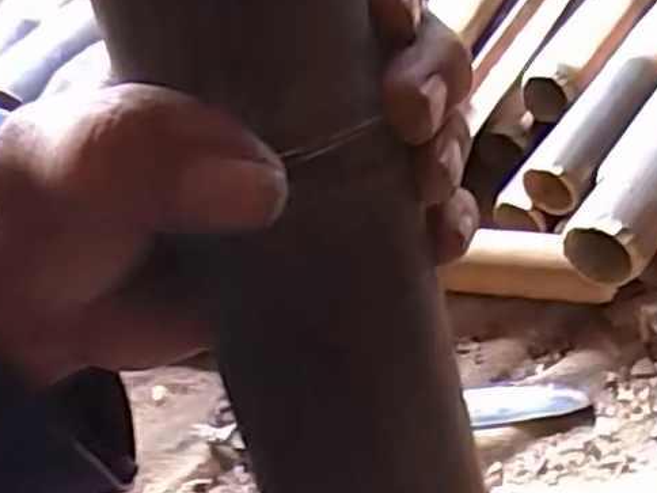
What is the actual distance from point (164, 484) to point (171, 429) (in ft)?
0.13

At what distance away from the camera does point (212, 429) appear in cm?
67.9

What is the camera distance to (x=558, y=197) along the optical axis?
2.274 ft

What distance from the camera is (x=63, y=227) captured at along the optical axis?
0.652 ft

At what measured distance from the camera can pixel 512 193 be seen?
71.4 cm

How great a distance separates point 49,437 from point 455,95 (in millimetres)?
165

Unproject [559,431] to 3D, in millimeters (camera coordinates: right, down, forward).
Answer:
(170, 135, 624)

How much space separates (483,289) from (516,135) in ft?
0.62

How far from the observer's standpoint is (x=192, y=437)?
0.68 metres

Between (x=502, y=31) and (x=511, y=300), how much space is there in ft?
1.04

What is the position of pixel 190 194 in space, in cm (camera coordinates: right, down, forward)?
(-2.5, -1.0, 17.2)

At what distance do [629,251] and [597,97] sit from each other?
223 mm

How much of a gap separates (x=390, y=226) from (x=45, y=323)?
96mm

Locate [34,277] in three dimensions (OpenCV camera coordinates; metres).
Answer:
(-0.067, 0.006, 0.220)

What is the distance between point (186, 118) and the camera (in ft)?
0.56

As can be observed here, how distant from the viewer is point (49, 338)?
242 millimetres

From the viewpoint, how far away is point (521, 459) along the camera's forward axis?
619mm

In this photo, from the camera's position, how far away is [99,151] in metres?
0.17
